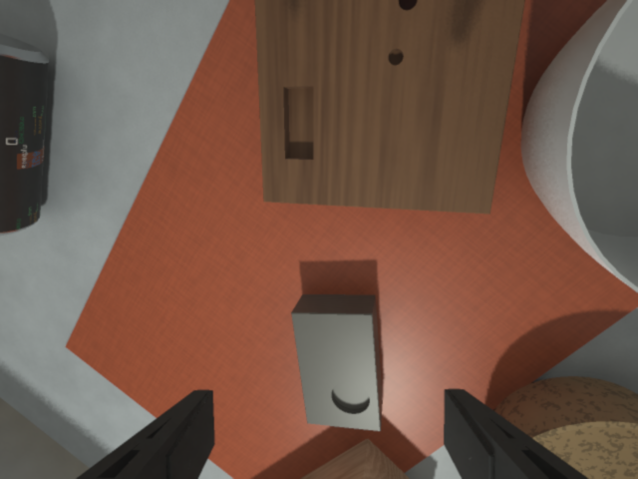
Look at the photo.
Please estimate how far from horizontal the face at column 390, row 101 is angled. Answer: 0 degrees
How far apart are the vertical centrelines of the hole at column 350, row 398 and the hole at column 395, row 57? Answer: 8 inches
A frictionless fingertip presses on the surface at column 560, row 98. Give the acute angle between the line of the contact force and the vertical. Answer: 86 degrees
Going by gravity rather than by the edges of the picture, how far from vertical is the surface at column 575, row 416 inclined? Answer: 1 degree
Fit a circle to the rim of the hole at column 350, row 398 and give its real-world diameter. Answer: 1 inch
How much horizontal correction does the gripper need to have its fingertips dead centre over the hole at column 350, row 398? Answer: 4 inches
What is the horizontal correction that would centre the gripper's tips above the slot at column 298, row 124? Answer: 3 inches
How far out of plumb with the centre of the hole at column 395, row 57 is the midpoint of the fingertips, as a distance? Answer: 4 inches
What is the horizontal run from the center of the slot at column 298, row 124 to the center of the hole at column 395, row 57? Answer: 2 inches
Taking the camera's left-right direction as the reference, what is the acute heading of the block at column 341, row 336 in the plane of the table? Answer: 84 degrees
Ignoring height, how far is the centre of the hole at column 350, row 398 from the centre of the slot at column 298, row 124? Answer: 7 inches
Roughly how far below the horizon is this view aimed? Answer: 68 degrees
